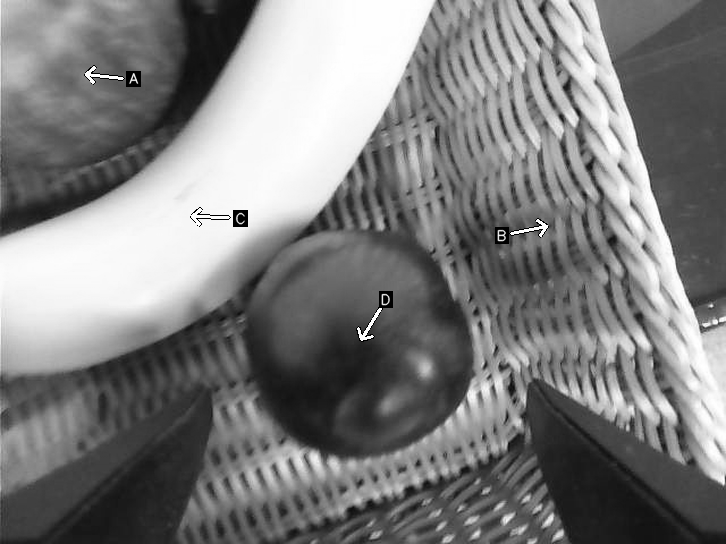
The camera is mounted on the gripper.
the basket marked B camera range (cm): 14.8
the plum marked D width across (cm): 5.4
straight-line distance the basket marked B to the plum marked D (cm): 6.8
